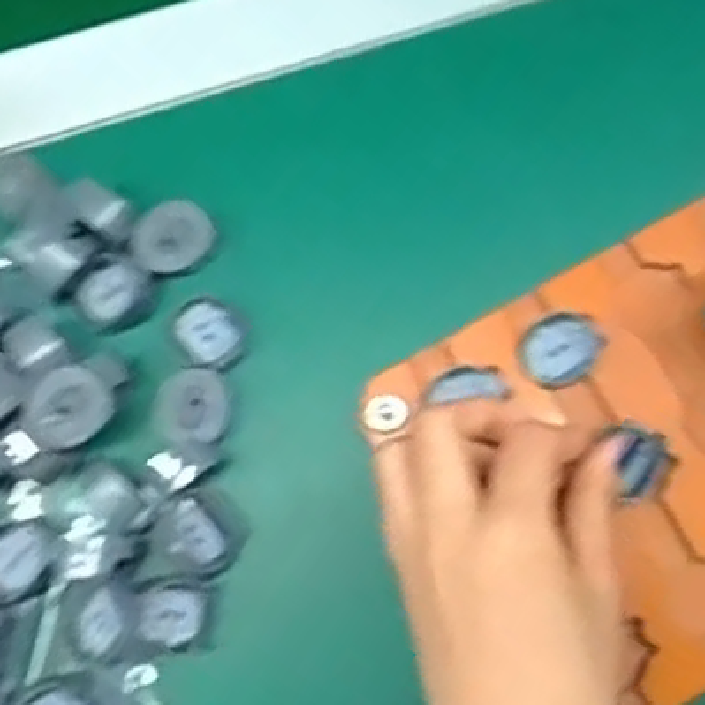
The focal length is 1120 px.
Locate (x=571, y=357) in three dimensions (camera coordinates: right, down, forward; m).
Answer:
(0.079, 0.002, 0.400)

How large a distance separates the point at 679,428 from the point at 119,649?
0.205 meters

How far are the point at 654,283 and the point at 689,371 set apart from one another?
0.035 m

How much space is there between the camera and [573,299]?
405mm

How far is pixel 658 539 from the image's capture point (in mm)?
390

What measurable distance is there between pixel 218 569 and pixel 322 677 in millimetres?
54

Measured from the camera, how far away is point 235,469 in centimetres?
41.3

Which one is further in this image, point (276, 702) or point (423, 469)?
point (276, 702)

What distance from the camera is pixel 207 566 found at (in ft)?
1.302

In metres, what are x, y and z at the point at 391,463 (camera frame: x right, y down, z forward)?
(0.013, 0.036, 0.367)

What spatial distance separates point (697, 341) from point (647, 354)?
0.019 m

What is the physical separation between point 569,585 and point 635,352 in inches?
4.05

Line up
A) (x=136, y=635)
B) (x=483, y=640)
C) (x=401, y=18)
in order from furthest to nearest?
(x=401, y=18), (x=136, y=635), (x=483, y=640)

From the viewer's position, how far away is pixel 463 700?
1.093 ft

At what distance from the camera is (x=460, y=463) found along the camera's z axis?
35.1cm

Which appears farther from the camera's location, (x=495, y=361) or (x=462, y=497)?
(x=495, y=361)

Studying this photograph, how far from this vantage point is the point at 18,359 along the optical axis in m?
0.402

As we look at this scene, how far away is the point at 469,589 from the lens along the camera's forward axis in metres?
0.332

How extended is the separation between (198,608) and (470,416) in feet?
0.383

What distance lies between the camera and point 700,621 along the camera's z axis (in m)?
0.384

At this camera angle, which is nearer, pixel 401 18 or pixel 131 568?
pixel 131 568

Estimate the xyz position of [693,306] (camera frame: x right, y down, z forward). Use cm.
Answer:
(12.5, -1.7, 40.2)

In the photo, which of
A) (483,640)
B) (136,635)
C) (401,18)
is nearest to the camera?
(483,640)
